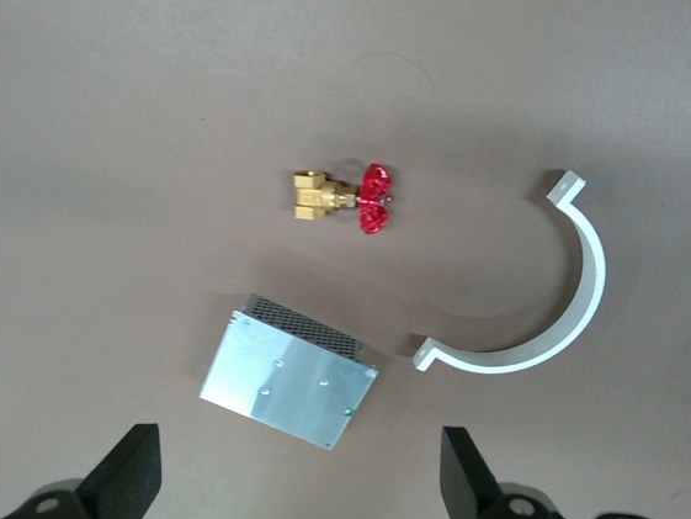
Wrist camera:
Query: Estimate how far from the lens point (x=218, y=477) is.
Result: approx. 500 mm
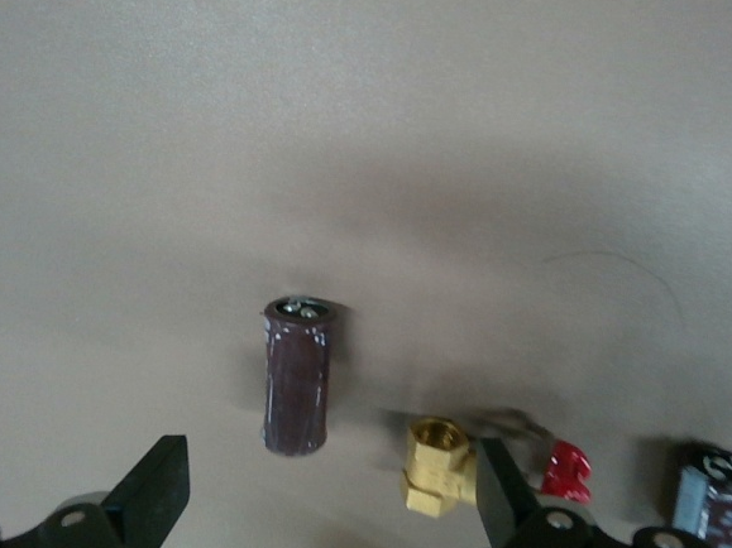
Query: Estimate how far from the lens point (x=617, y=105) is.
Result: approx. 183 mm
